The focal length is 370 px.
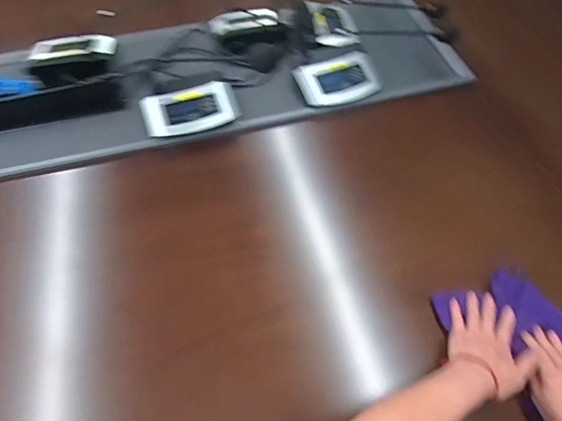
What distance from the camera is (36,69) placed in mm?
868

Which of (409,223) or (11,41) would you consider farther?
(11,41)

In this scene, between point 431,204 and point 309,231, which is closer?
point 431,204

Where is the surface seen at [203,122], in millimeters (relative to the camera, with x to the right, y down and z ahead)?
(-168, -192, 794)

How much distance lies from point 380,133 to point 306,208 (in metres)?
1.647

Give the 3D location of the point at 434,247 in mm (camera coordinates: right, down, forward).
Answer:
(498, 119, 1183)

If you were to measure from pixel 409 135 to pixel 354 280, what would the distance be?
172.2 centimetres

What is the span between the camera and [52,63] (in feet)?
2.849

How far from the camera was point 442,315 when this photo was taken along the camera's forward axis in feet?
1.970

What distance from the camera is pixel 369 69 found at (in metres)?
0.878

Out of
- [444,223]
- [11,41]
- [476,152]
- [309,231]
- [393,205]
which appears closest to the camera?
[476,152]

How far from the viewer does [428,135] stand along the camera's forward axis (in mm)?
978

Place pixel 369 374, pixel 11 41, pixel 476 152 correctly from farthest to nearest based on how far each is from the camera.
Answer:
pixel 369 374 → pixel 11 41 → pixel 476 152

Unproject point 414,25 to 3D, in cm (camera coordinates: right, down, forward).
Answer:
(37.9, -52.5, 103.5)

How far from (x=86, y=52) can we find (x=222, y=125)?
38.3cm

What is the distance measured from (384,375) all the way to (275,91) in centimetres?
175.9

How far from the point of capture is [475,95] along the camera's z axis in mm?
924

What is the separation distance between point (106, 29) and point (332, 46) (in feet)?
3.544

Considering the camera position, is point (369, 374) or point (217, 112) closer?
point (217, 112)

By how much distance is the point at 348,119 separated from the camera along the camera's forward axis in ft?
3.854

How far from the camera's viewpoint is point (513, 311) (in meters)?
0.597

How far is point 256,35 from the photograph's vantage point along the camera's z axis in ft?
2.986

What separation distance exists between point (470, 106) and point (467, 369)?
669 mm
